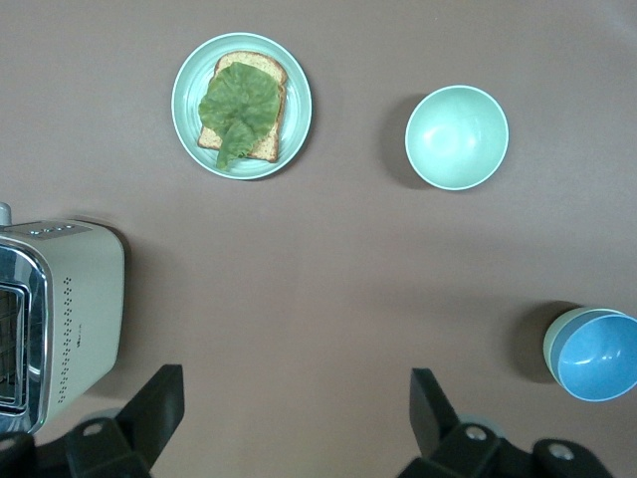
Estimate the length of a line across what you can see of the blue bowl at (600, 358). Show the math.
Real span ~ 13.3 cm
Opposite edges: (589, 308), (589, 401)
Apparent span = 401 - 308 = 93 px
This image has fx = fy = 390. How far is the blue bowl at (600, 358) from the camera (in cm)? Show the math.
Distance from the camera = focal length * real span / apparent span = 390 * 13.3 / 93 = 55.8 cm
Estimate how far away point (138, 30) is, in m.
0.55
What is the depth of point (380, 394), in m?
0.62
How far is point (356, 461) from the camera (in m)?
0.64
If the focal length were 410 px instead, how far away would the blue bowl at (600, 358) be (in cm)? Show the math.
Distance from the camera = focal length * real span / apparent span = 410 * 13.3 / 93 = 58.6 cm
